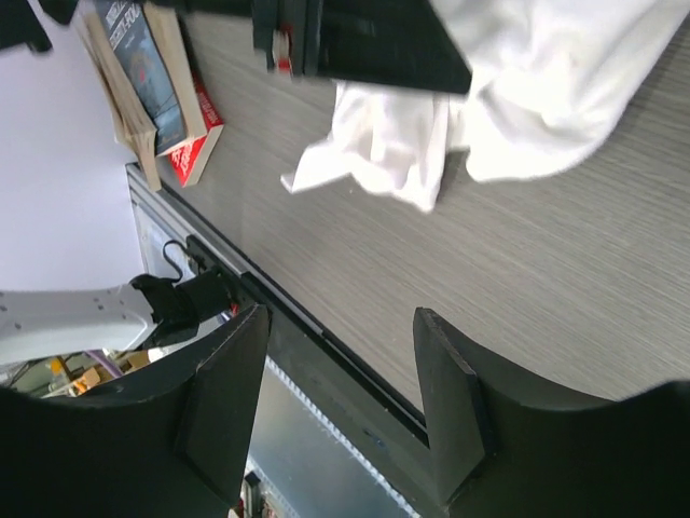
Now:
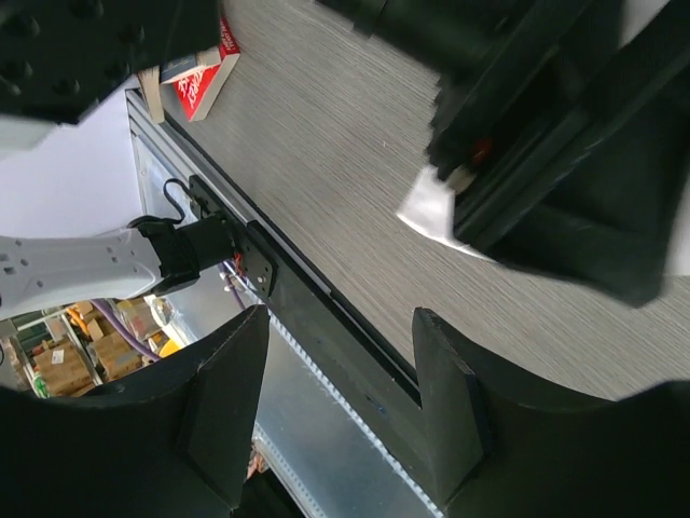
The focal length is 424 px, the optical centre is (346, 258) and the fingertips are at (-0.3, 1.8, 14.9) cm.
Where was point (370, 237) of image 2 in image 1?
[349, 275]
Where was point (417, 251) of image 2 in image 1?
[391, 283]
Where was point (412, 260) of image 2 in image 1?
[387, 292]
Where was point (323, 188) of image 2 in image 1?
[304, 234]
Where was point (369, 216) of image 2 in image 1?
[345, 255]
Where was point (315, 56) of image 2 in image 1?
[286, 122]
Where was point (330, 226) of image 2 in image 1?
[313, 268]
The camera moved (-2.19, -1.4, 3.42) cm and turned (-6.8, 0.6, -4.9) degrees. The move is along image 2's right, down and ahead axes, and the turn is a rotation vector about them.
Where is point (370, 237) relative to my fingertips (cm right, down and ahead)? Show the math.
Match in image 1: (349, 275)
Lens distortion: small
With the camera's turn undone = (349, 275) rotated by (6.8, -0.6, 4.9) degrees = (345, 225)
Disparity in x = 345 - 370 = -25 px
Pixels from centre = 345 - 346 = -1 px
Depth = (focal length * move right - pixels from centre * move ahead) / disparity = (424 * (-2.19) - (-1) * 3.42) / (-25) = (-928.56 - (-3.42)) / (-25) = -925.14 / (-25) = 37.0 cm
Right of the camera = (x - centre x) * depth / focal length = (370 - 346) * 37.0 / 424 = 2.1 cm
Down from the camera = (y - centre y) * depth / focal length = (237 - 258) * 37.0 / 424 = -1.8 cm
Offset = (right, down, depth) - fingertips = (2.1, -1.8, 37.0) - (-0.3, 1.8, 14.9) = (2.4, -3.6, 22.1) cm
Between the fingers? no
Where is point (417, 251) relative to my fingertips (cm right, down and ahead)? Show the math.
Match in image 1: (391, 283)
Lens distortion: small
With the camera's turn undone = (391, 283) rotated by (6.8, -0.6, 4.9) degrees = (386, 236)
Disparity in x = 386 - 417 = -31 px
Pixels from centre = 386 - 346 = 40 px
Depth = (focal length * move right - pixels from centre * move ahead) / disparity = (424 * (-2.19) - 40 * 3.42) / (-31) = (-928.56 - 136.8) / (-31) = -1065.36 / (-31) = 34.4 cm
Right of the camera = (x - centre x) * depth / focal length = (417 - 346) * 34.4 / 424 = 5.8 cm
Down from the camera = (y - centre y) * depth / focal length = (251 - 258) * 34.4 / 424 = -0.6 cm
Offset = (right, down, depth) - fingertips = (5.8, -0.6, 34.4) - (-0.3, 1.8, 14.9) = (6.1, -2.4, 19.5) cm
Between the fingers? no
